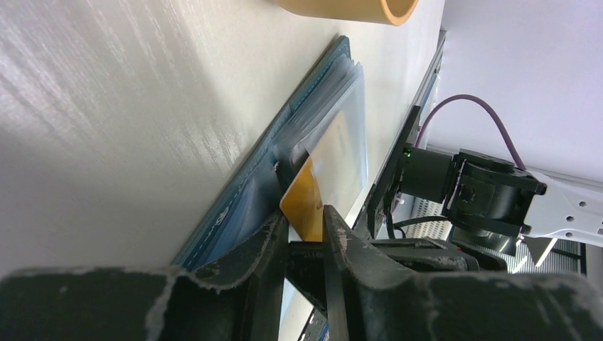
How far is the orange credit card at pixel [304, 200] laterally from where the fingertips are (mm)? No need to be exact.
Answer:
Right: 1 millimetre.
